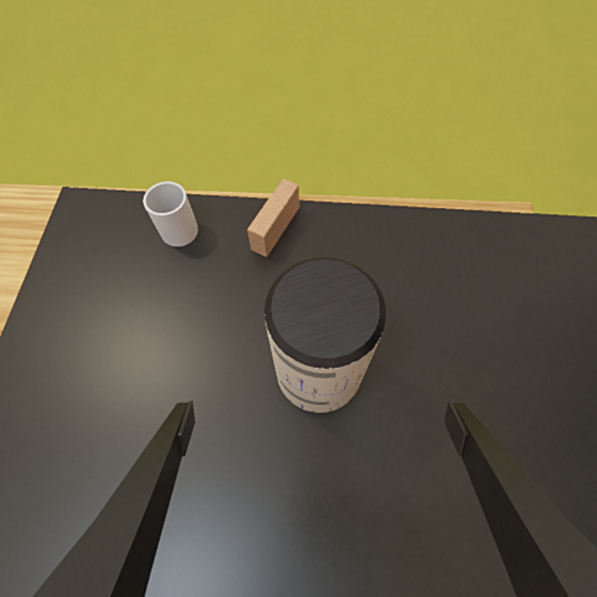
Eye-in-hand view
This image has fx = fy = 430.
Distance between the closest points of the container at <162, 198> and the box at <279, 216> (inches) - 2.1 in
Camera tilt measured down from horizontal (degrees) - 64°
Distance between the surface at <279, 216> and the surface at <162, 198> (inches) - 4.2 in
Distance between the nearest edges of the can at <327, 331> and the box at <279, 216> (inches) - 3.2 in
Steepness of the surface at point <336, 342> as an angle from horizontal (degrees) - 0°
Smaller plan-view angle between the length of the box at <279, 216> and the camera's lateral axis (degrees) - 62°
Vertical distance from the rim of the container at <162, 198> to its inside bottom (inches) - 1.8 in
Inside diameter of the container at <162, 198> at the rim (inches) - 1.2 in
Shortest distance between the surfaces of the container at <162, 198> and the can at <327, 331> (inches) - 5.3 in
